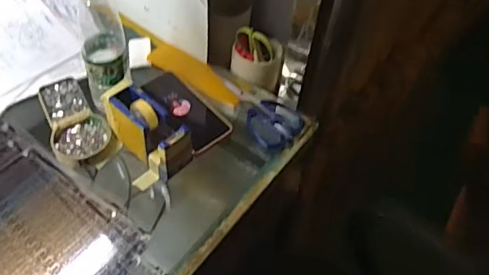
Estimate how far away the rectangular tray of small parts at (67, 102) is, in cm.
71.6
